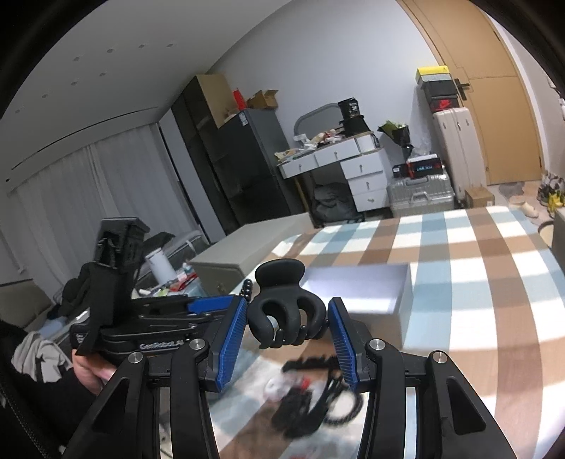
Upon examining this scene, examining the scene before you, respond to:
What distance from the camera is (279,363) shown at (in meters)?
0.27

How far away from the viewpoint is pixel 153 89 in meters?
1.84

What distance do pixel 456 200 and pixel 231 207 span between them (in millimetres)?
2531

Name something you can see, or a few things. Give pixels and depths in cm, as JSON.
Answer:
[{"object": "pale open box", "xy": [384, 292], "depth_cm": 29.6}]

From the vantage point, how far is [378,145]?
1577 mm

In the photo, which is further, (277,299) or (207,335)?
(277,299)

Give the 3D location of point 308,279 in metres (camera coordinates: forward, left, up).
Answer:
(0.376, -0.035, -0.060)

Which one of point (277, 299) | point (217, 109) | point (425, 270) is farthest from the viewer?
point (217, 109)

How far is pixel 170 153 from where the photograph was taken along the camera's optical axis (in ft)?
9.39

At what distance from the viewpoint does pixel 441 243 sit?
35.9 cm

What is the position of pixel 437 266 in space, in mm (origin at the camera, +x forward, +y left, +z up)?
(310, -255, -36)

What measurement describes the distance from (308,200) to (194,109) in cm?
192.4

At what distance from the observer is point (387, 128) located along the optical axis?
1.49m

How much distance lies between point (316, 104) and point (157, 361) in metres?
2.40

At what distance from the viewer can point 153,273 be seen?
3.874 ft

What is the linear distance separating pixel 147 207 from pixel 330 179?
8.948 ft

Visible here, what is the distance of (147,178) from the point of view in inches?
111.07

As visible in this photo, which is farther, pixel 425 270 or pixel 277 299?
pixel 425 270
